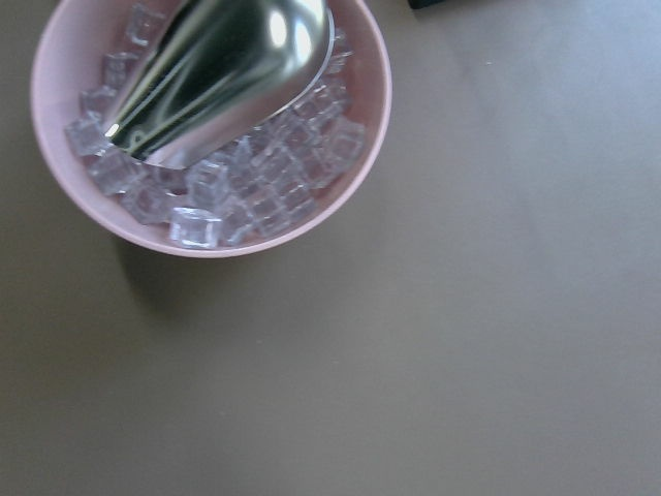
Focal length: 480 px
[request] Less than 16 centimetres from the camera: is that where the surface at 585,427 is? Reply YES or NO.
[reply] NO
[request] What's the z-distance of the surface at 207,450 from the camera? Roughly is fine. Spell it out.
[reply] thirty-three centimetres
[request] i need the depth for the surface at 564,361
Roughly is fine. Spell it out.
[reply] thirty-six centimetres
